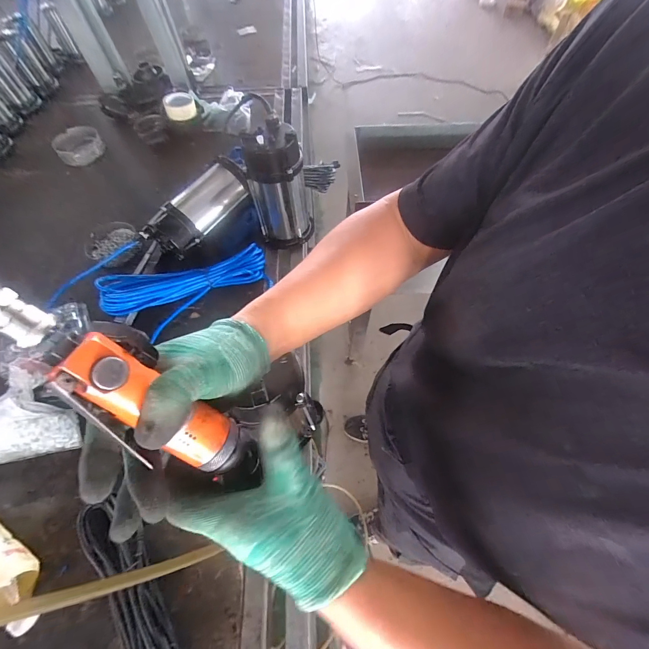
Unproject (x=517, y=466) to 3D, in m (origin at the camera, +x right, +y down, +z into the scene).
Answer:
(0.124, 0.092, 0.210)

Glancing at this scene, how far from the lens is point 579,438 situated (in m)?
0.176

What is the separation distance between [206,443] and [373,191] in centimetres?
125.9

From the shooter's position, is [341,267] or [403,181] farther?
[403,181]

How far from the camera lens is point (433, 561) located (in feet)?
1.666

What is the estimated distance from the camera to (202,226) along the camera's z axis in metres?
0.792

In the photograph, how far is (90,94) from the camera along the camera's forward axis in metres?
1.377

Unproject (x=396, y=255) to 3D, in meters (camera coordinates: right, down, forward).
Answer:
(0.079, -0.075, 0.357)

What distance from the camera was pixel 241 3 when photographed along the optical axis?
176.7cm

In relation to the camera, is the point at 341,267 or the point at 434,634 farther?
the point at 341,267

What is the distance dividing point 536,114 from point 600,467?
0.224 meters

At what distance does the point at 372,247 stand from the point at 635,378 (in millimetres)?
249

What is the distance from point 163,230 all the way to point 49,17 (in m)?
1.409

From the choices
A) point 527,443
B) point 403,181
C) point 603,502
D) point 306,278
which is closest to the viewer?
point 603,502

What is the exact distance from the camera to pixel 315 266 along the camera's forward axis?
334 millimetres

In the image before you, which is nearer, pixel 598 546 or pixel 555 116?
pixel 598 546

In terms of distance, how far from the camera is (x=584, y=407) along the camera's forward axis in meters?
0.173

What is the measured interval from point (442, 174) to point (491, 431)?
0.229m

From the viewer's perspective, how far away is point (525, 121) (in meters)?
0.230

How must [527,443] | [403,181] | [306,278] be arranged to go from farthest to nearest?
1. [403,181]
2. [306,278]
3. [527,443]

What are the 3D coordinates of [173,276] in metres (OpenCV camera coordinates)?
(-0.351, -0.111, 0.757)

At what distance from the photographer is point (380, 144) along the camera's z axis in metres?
1.173

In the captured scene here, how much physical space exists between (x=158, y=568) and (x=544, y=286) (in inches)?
12.90
